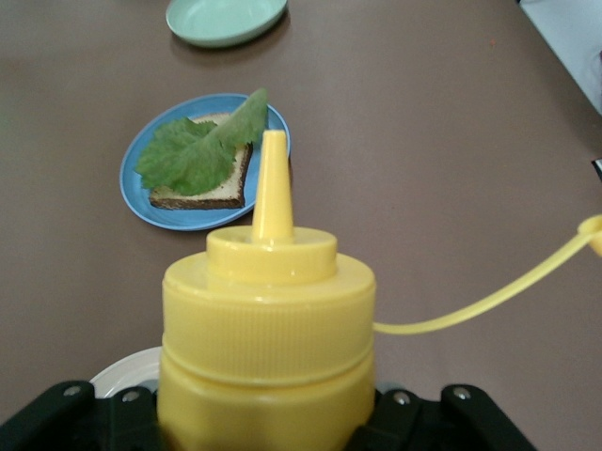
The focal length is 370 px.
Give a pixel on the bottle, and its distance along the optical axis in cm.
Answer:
(267, 330), 7.4 cm

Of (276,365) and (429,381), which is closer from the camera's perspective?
(276,365)

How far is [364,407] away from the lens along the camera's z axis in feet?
0.313

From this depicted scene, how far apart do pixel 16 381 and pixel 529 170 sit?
1.754ft

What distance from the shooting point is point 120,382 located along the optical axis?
0.986 ft

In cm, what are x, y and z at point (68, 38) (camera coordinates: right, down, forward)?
(-42.1, -33.9, 64.6)

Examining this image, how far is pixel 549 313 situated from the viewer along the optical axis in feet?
0.980

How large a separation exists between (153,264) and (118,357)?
0.307 feet

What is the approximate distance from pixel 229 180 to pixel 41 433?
12.76 inches

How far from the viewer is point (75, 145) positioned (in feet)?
1.610

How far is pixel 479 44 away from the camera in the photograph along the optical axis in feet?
1.589

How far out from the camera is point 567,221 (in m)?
0.338

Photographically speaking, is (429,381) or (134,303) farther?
(134,303)

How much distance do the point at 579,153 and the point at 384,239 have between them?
22.7 cm

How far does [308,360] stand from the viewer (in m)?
0.079

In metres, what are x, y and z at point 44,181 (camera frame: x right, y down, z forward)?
(-0.331, -0.058, 0.461)

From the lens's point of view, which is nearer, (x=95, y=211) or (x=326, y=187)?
(x=326, y=187)

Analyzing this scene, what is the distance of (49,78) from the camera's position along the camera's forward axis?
58.6 centimetres

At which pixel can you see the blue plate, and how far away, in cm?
[132,187], 41.4 cm
